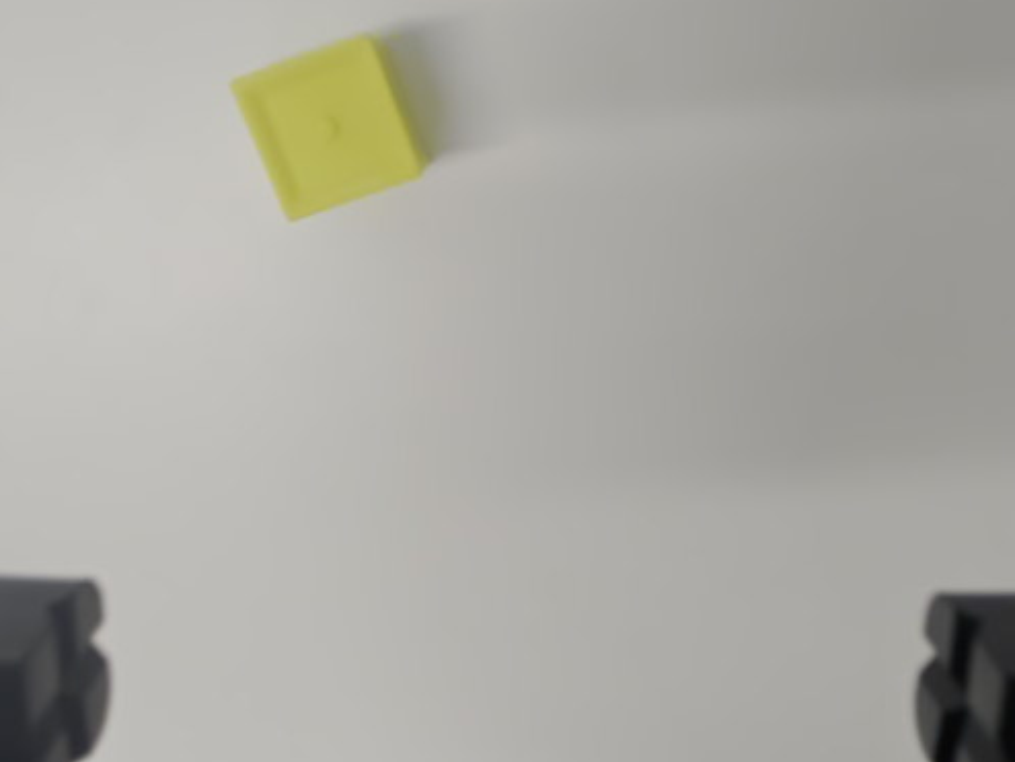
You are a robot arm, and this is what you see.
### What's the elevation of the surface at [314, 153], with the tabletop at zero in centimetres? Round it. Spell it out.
five centimetres

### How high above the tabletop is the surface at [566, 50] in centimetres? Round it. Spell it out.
zero centimetres

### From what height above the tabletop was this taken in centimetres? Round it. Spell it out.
forty-four centimetres

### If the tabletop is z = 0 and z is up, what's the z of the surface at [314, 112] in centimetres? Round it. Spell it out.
five centimetres

